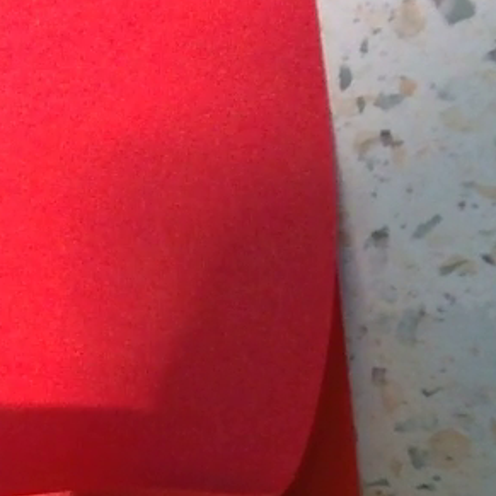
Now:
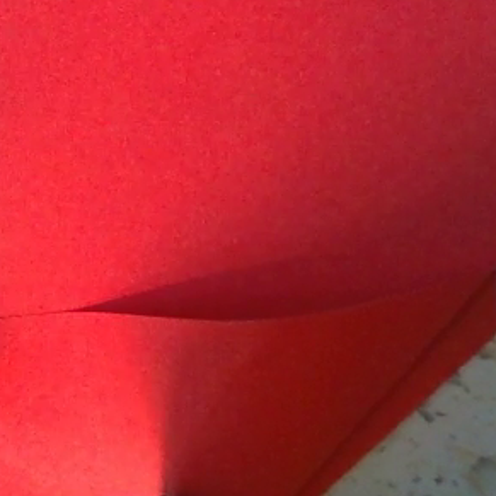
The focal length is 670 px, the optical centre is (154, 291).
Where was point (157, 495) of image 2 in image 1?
moved
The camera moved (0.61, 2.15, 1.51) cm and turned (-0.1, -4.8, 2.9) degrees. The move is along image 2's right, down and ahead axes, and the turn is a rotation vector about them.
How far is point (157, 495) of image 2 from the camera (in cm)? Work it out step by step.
Match in image 1: it moved, so can't triangulate
Estimated depth ≈ 9.4 cm
